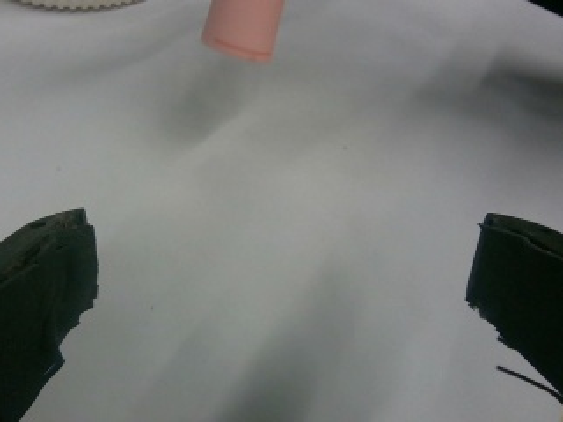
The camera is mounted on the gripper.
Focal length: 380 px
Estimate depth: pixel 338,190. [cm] 19.8
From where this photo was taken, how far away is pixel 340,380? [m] 0.141
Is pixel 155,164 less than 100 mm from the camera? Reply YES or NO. NO
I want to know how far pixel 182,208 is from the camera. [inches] 6.6
